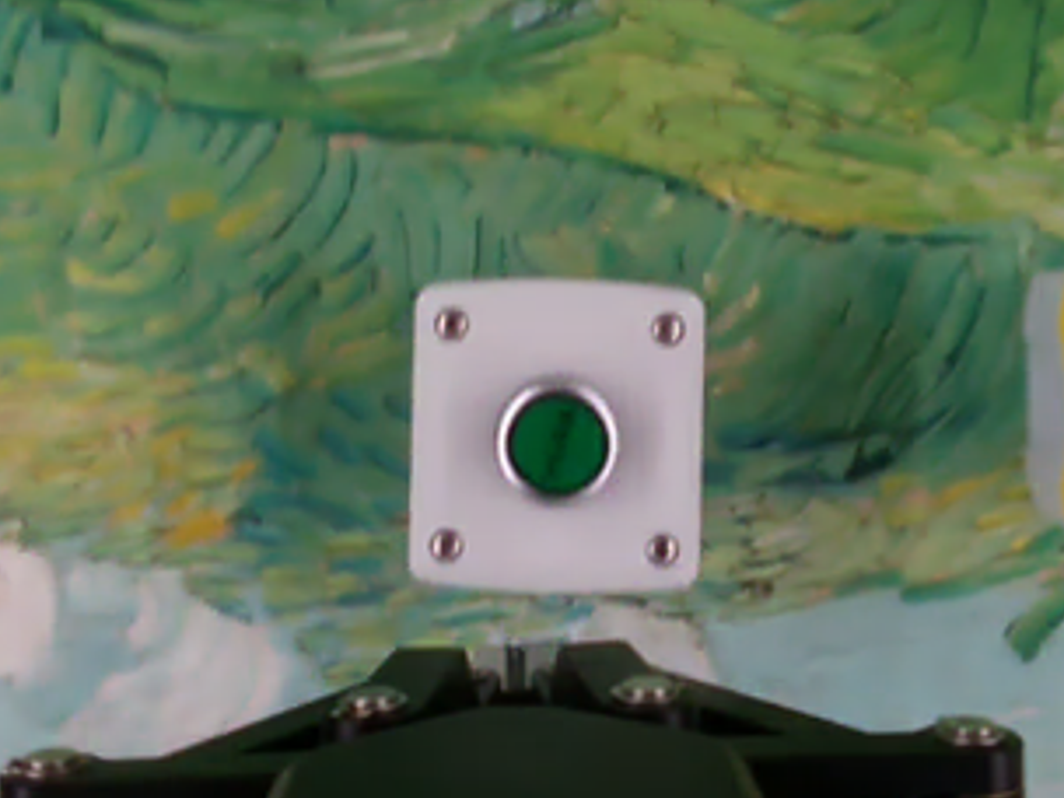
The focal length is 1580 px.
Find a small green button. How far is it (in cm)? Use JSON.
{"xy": [558, 425], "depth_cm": 36.9}
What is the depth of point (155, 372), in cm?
45.2
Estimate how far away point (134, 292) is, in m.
0.452
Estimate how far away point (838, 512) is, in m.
0.453
